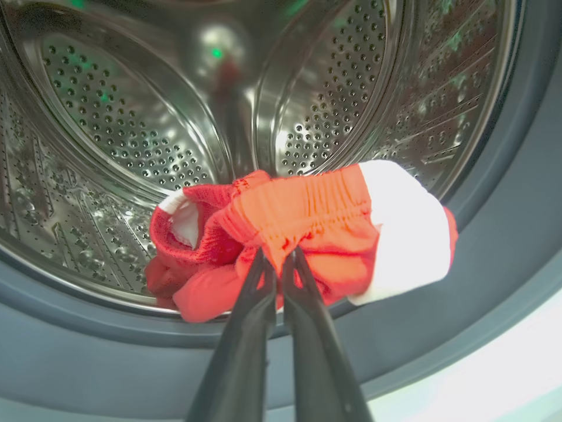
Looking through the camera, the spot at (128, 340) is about 21 centimeters away.
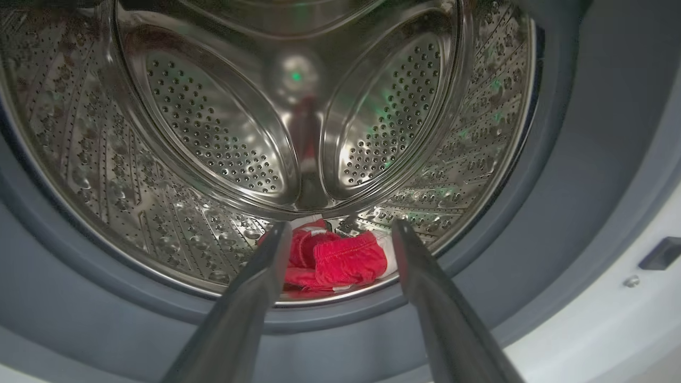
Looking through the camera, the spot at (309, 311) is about 22 centimeters away.
